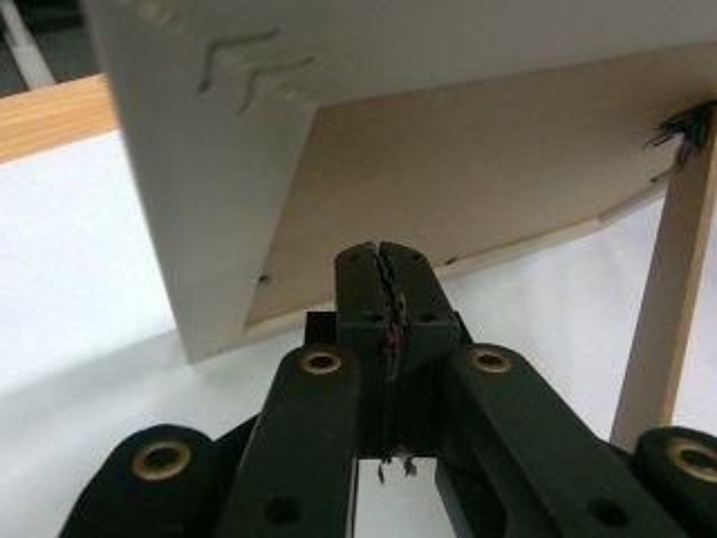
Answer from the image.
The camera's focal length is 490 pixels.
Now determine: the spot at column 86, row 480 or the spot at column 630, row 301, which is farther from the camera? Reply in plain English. The spot at column 630, row 301 is further.
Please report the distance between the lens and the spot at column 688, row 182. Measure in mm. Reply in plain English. Estimated at 158 millimetres.
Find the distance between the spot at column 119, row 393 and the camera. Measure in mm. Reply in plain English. About 199 millimetres from the camera.
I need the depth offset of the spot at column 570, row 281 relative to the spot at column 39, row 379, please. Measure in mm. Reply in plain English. The spot at column 570, row 281 is farther by 77 millimetres.
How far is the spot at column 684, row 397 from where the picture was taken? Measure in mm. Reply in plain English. Looks like 240 millimetres.
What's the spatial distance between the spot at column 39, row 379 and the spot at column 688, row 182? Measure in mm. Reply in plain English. I'd say 253 millimetres.
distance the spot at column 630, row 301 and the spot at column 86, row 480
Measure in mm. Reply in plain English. It comes to 275 millimetres.
